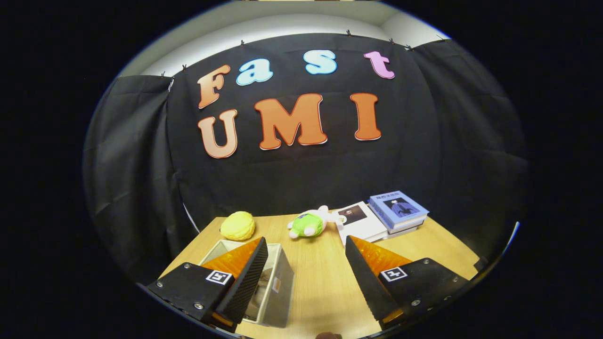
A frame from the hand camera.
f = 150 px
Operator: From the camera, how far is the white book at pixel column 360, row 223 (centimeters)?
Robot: Roughly 54.7 centimeters.
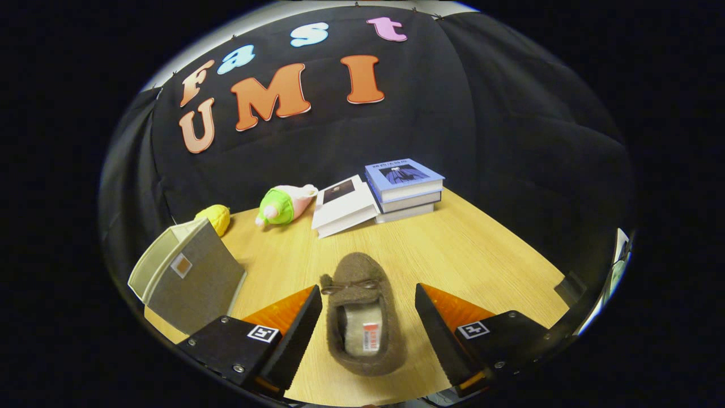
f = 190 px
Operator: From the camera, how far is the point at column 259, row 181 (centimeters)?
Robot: Roughly 75.2 centimeters.
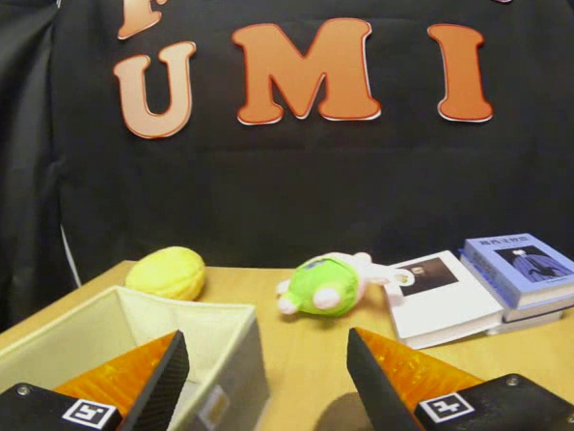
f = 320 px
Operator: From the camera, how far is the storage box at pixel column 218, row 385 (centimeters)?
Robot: Roughly 19.9 centimeters.
